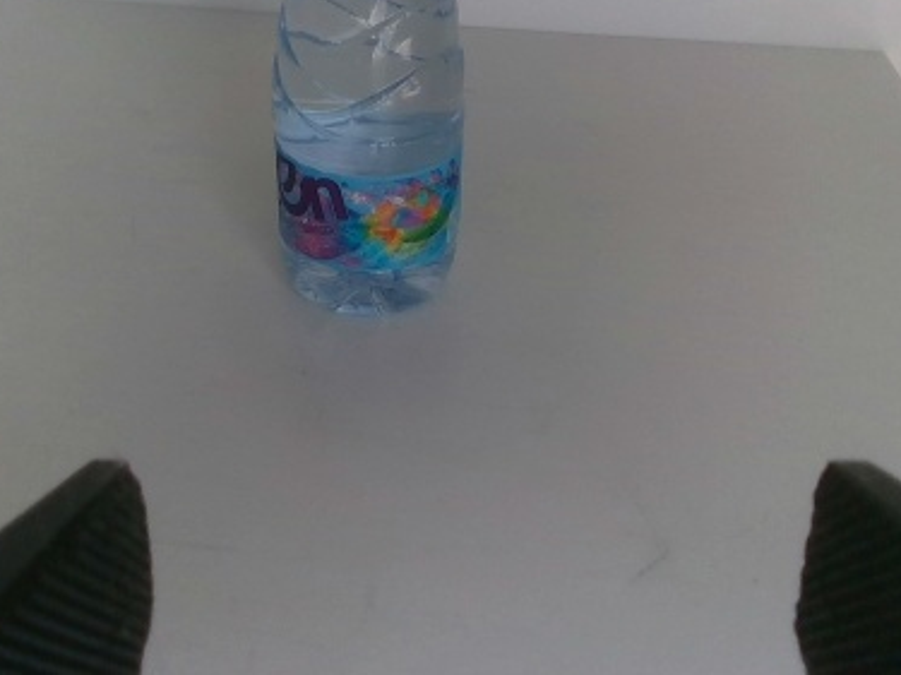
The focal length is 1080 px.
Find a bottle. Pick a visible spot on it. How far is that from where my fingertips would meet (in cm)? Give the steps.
Where the fingertips would meet: at (476, 541), depth ≈ 11.9 cm
Bottle: at (368, 54), depth ≈ 33.7 cm
Forward = object depth - fingertip depth = 33.7 - 11.9 = 21.8 cm
Right of the fingertips ≈ -2.0 cm
Down from the fingertips ≈ -9.2 cm
Distance = sqrt(forward^2 + right^2 + down^2) = sqrt(21.8^2 + (-2.0)^2 + (-9.2)^2) = 23.7 cm
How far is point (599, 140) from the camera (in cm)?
52.5
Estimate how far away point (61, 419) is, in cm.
33.8
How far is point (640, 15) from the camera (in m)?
0.623
